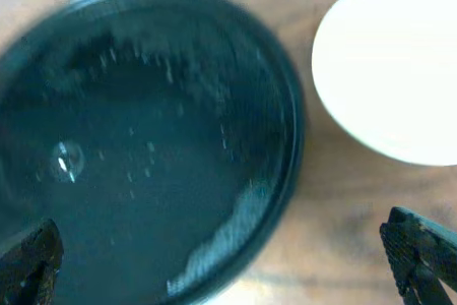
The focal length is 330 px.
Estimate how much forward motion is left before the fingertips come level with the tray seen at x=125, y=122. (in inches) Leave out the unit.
9.3

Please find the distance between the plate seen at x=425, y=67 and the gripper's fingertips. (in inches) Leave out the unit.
12.2

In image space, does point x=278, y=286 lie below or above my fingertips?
below

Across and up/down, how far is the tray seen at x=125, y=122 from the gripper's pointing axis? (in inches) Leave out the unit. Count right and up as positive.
[-3.6, -2.8]

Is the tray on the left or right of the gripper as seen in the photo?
left

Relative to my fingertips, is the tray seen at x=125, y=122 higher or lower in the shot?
higher

